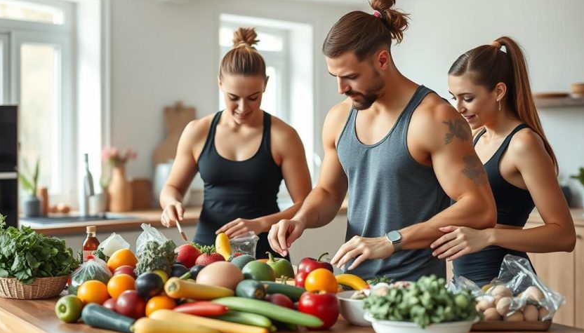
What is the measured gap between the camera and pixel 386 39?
2.20 metres

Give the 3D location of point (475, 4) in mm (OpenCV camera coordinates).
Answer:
(1357, -1200, 5817)

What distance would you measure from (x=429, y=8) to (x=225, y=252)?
4.33 metres

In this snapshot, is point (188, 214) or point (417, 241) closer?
point (417, 241)

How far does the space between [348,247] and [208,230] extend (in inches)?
51.7

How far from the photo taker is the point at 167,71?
17.8 feet

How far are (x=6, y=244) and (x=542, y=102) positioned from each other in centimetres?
404

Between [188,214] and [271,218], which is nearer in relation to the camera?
[271,218]

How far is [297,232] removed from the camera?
7.44 ft

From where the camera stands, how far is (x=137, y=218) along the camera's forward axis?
471cm

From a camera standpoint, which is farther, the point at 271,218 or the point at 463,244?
the point at 271,218

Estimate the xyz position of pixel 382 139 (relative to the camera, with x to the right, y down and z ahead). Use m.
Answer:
(0.26, -0.08, 2.22)

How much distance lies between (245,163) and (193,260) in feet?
2.99

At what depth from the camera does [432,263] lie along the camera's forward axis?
2.26 metres

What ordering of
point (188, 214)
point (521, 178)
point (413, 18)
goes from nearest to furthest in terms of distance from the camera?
point (521, 178) < point (188, 214) < point (413, 18)

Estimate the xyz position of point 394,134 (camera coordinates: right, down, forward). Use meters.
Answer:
(0.29, -0.09, 2.19)

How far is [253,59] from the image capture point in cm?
288

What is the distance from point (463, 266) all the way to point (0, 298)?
54.3 inches

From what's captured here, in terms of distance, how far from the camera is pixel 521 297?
170cm

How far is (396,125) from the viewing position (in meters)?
2.19

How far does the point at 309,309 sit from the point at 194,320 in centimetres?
25

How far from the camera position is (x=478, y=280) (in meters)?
2.42

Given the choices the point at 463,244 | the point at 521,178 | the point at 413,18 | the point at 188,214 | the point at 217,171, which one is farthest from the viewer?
the point at 413,18
